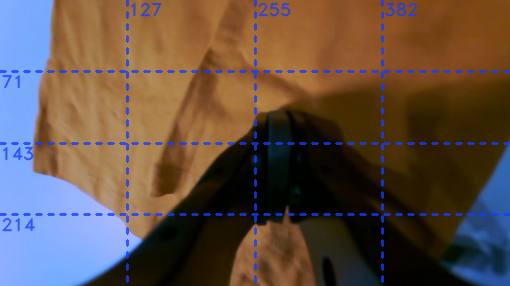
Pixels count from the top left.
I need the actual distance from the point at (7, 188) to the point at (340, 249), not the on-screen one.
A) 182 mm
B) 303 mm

B) 303 mm

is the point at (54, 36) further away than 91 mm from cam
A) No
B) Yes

B) Yes

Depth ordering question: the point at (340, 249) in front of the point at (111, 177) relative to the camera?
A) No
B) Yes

B) Yes

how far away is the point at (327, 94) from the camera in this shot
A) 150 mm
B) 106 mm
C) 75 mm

B) 106 mm

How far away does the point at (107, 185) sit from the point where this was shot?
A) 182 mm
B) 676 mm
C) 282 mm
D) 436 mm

A) 182 mm

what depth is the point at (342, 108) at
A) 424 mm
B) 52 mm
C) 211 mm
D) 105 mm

D) 105 mm

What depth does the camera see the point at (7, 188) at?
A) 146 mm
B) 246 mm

B) 246 mm

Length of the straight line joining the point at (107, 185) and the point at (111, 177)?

8 mm

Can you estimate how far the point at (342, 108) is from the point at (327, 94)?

9 mm

